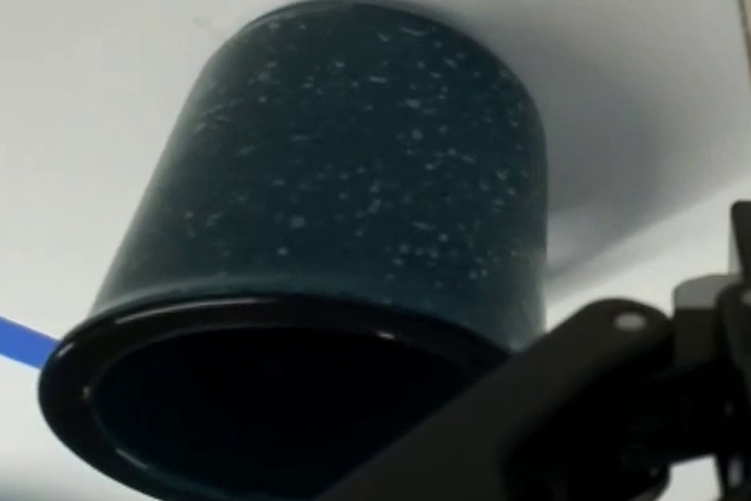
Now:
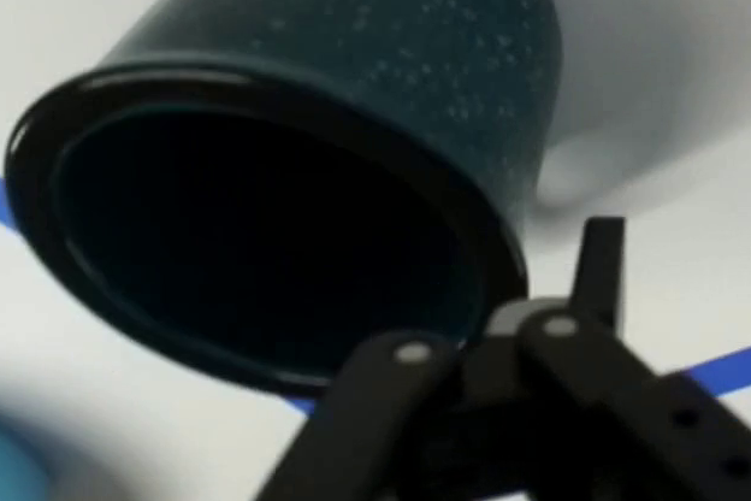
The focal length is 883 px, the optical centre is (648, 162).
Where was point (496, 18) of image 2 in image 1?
[492, 152]
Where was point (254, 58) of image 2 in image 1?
[285, 270]
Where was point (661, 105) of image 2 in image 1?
[643, 177]
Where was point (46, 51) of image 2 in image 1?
[11, 189]
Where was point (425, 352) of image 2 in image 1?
on the gripper
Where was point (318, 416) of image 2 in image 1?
on the gripper
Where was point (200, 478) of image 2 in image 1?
out of view
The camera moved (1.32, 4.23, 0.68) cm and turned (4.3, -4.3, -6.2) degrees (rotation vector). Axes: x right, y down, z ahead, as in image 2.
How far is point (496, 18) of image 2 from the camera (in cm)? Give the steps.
Same point in image 1: (492, 152)
Lens distortion: small
With the camera's turn undone = (492, 152) rotated by (-4.3, 4.3, 6.2) degrees = (558, 205)
Disparity in y = 205 - 18 = 187 px
Pixels from centre = 205 - 162 = 43 px
Depth = (focal length * move down - pixels from centre * move ahead) / disparity = (883 * 4.23 - 43 * 0.68) / 187 = (3735.09 - 29.24) / 187 = 3705.85 / 187 = 19.8 cm
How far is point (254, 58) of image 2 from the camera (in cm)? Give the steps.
Same point in image 1: (285, 270)
Lens distortion: small
With the camera's turn undone = (285, 270) rotated by (-4.3, 4.3, 6.2) degrees = (344, 298)
Disparity in y = 298 - 58 = 240 px
Pixels from centre = 298 - 162 = 136 px
Depth = (focal length * move down - pixels from centre * move ahead) / disparity = (883 * 4.23 - 136 * 0.68) / 240 = (3735.09 - 92.48) / 240 = 3642.61 / 240 = 15.2 cm
